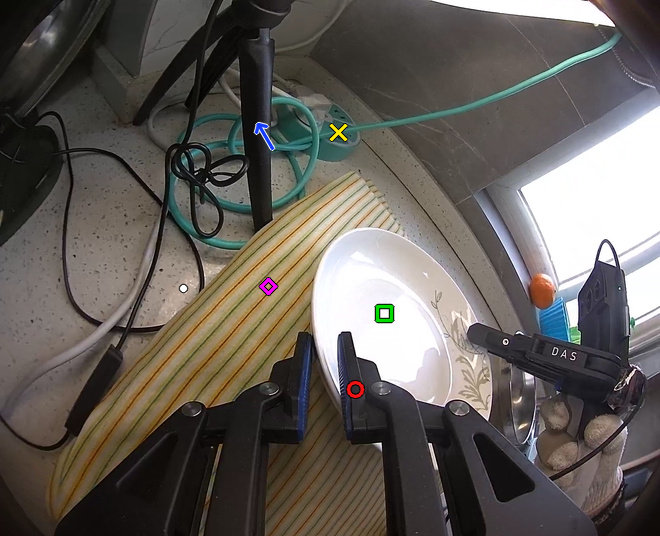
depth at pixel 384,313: 19 cm
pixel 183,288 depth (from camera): 16 cm
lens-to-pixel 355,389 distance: 8 cm
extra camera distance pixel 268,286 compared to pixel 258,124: 3 cm
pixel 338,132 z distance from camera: 25 cm
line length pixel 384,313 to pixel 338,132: 20 cm
